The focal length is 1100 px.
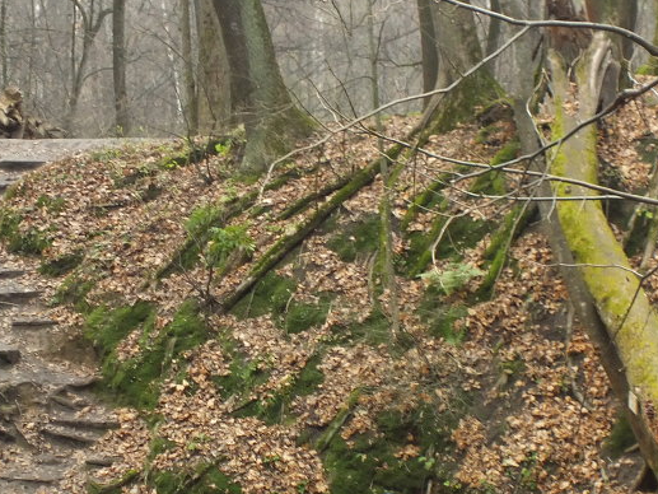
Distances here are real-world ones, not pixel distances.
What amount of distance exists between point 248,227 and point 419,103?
277 inches

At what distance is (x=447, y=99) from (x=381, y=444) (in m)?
5.92

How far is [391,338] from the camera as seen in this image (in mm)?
12437

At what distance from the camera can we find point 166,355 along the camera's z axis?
14130 mm

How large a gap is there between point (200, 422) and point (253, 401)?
701mm

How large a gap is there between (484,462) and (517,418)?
0.62 metres

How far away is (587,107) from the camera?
1332cm

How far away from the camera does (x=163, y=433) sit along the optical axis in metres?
13.0

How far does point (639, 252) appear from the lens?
40.7ft

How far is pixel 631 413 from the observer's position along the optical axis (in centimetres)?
1014

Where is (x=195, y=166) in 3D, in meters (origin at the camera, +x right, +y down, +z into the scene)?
(-2.20, -1.33, 18.10)

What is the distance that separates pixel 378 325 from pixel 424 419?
5.29 feet

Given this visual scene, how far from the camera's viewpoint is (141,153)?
19.6 m

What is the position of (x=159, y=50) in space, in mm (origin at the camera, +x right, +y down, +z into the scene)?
(-5468, -6322, 35622)

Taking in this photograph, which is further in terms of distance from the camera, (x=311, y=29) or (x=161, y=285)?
(x=311, y=29)

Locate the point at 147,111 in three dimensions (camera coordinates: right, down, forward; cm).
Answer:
(-619, -460, 3735)

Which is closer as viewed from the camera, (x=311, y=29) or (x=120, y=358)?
(x=120, y=358)

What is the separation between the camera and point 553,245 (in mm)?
12044

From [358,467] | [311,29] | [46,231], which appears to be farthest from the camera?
[311,29]

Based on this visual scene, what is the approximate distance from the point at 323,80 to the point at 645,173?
21235mm

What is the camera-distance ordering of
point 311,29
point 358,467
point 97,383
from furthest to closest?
point 311,29 → point 97,383 → point 358,467

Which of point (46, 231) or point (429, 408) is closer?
point (429, 408)

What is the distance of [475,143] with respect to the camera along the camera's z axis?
15.3m
